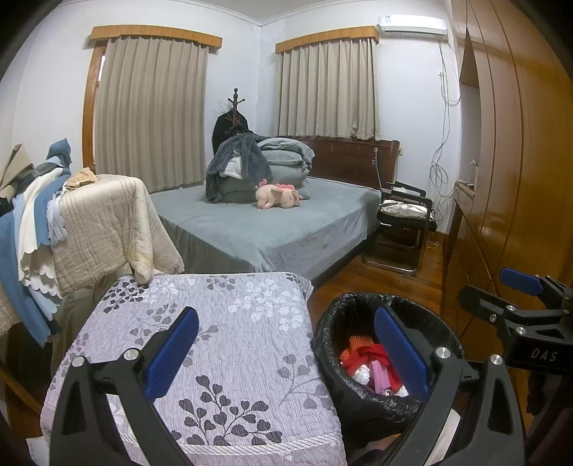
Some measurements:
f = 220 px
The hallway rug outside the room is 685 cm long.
what is distance of the spot at [361, 397] to the camera
Answer: Roughly 10.1in.
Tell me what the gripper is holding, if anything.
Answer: Nothing.
Say the depth of pixel [408, 405].
Answer: 8.9in or so.
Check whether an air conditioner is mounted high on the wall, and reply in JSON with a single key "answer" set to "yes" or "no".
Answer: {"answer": "yes"}
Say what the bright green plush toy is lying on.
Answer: The plush toy is pink; it's on the bed.
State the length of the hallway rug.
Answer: The hallway rug is 685 cm long.
For this image, determine the depth of pixel [208, 342].
Answer: Its depth is about 15.5in.
